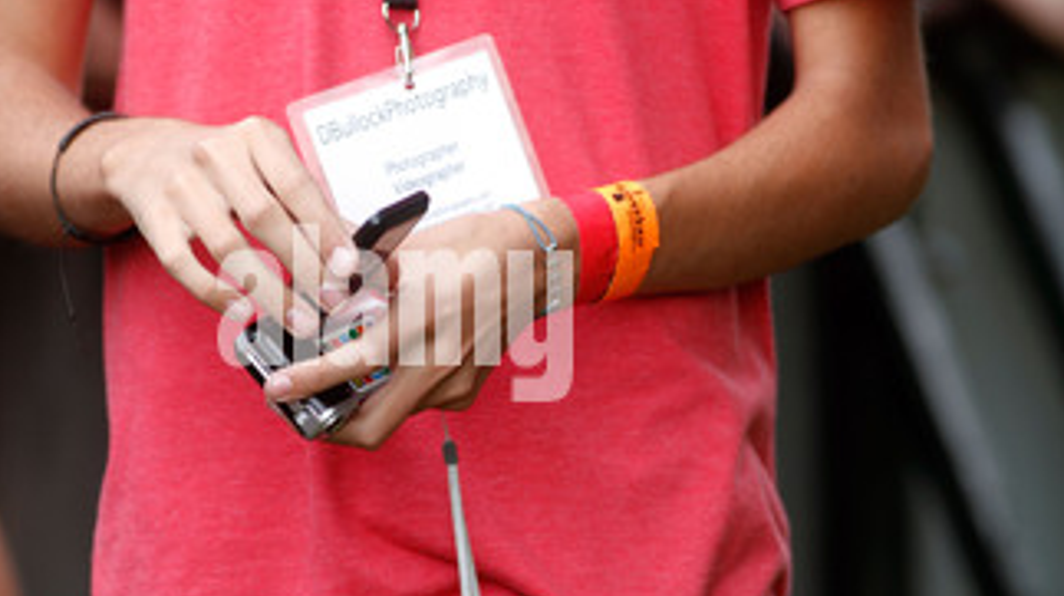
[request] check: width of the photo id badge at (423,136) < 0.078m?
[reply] No
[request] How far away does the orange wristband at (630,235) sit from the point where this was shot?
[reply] The orange wristband at (630,235) sits about 1.52m away.
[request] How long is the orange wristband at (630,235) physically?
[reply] I make the orange wristband at (630,235) about 0.06m.
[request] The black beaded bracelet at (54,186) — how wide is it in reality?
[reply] That'd be about 0.07m.
